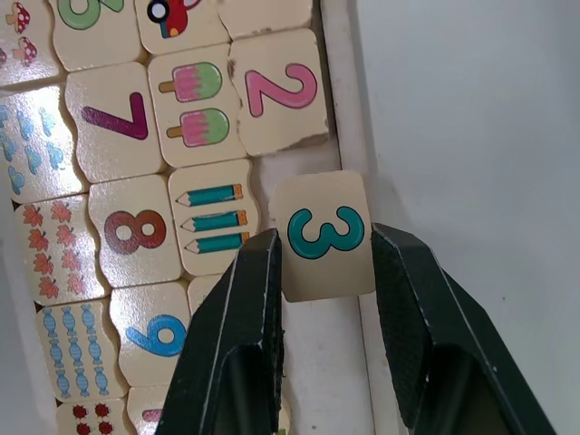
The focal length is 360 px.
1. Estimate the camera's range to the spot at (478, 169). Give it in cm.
Close to 10.9cm.
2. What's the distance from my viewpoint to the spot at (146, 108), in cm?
I'd estimate 11.1cm.
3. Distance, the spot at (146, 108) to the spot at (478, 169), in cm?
That's roughly 10.6cm.
